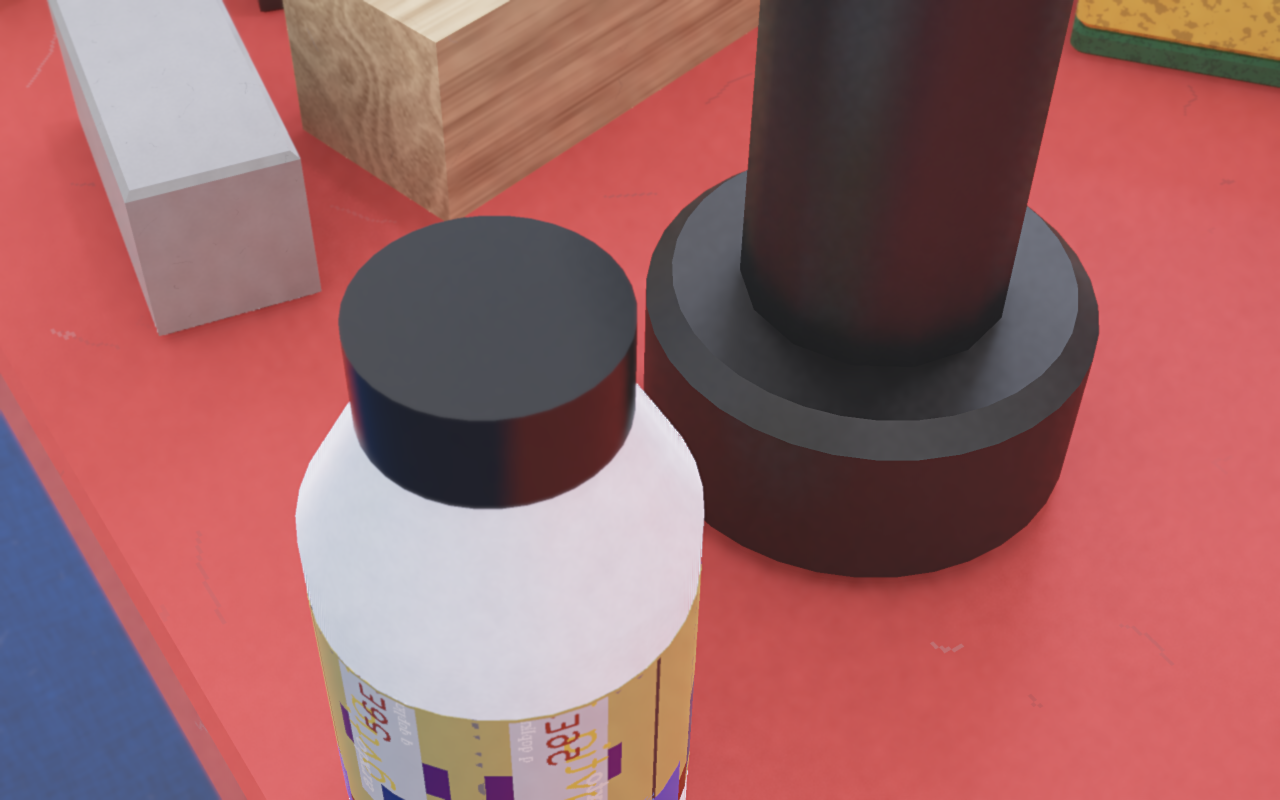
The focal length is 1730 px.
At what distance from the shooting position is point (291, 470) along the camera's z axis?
285 mm

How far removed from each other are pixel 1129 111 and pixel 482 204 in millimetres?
135

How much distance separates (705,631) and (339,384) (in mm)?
81

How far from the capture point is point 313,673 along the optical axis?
258mm

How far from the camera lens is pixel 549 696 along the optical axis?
0.18 metres

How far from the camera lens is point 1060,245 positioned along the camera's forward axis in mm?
274

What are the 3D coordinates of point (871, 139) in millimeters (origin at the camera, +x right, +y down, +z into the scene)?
(30, -34, 226)

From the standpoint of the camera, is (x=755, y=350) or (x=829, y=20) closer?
(x=829, y=20)

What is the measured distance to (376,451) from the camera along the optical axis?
17.4cm

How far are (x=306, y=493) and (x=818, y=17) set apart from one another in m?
0.09

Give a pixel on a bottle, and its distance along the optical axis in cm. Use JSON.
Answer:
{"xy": [502, 529], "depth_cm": 17.4}

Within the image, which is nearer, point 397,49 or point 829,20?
point 829,20

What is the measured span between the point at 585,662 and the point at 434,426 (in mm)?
33

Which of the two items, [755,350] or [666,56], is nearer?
[755,350]

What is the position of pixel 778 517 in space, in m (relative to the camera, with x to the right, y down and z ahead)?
(0.021, 0.018, 0.261)

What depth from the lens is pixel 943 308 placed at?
0.25 m

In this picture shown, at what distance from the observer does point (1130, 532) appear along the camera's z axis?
0.914 feet

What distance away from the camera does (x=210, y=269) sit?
11.79 inches
